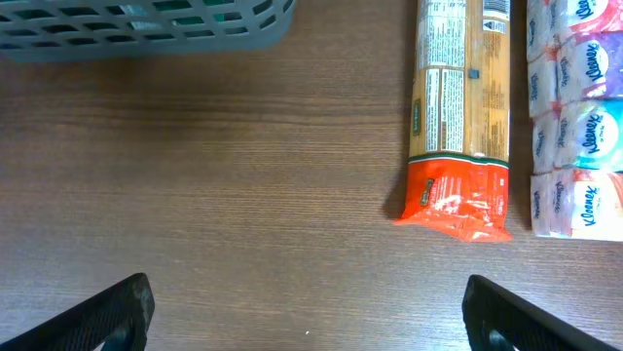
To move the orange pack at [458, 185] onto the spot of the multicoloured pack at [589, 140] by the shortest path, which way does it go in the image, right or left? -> right
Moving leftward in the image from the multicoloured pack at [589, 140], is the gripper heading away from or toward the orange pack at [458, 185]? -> toward
